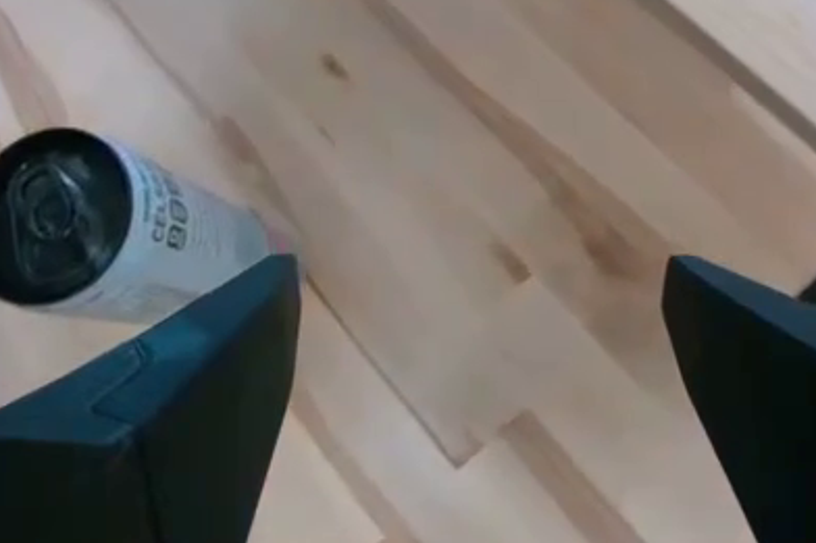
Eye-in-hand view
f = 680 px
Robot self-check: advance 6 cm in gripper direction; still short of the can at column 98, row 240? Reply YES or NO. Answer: YES.
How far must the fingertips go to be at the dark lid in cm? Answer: 15.5 cm.
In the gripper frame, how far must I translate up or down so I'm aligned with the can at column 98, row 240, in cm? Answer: 3.0 cm down.
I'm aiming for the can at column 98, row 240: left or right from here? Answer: Left.
